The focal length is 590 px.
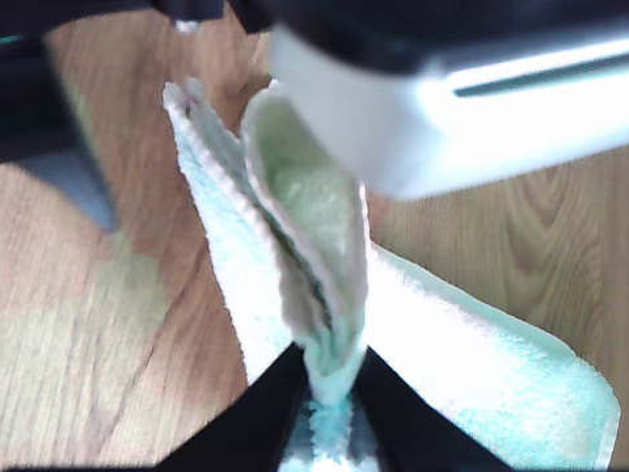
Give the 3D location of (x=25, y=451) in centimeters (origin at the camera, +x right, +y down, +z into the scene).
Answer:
(-8.7, 6.5, 18.2)

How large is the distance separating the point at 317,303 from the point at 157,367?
9.9 centimetres

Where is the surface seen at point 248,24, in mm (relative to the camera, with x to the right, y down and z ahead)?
(-14, -46, 129)

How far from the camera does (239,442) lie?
84mm

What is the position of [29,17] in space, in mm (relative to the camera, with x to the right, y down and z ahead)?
(-46, -35, 95)

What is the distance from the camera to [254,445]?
83 millimetres

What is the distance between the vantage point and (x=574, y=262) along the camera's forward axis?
305 mm

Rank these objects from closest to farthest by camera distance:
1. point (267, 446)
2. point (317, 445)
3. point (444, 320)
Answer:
1. point (267, 446)
2. point (317, 445)
3. point (444, 320)

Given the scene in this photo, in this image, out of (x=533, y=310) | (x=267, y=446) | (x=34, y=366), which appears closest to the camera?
(x=267, y=446)

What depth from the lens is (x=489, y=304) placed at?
0.274m

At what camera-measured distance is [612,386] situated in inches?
12.03

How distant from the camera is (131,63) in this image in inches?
8.36

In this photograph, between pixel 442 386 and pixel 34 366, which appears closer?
pixel 34 366

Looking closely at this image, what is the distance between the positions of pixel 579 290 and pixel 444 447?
251 mm

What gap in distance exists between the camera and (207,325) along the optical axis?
21.2 cm

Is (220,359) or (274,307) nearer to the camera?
(274,307)

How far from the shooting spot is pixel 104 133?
0.205 m

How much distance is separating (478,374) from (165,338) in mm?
126

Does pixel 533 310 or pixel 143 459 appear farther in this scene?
pixel 533 310

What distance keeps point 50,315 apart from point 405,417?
139 millimetres

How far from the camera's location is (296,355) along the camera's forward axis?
0.377 feet

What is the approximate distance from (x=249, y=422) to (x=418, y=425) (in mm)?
25

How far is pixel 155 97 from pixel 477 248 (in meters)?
0.157
